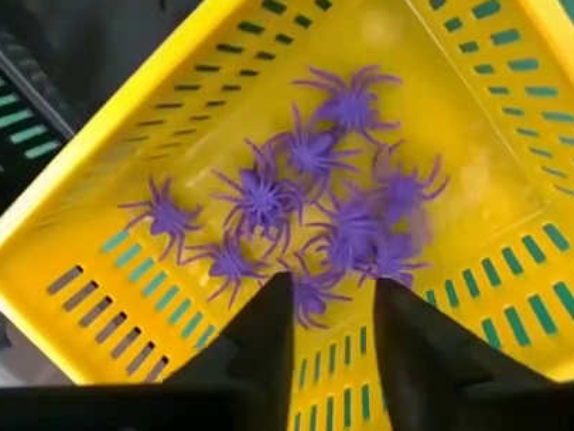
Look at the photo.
Prompt: What horizontal-and-vertical displacement aligns the gripper with the purple spider at pixel x=171, y=219?
[1] 1.9 in right; 0.2 in up [2] 1.9 in left; 0.2 in up
Response: [2]

Prompt: What's the forward offset of the purple spider at pixel x=171, y=219 from the fingertips along the tool axis?
[1] 1.6 in [2] 2.5 in
Response: [1]

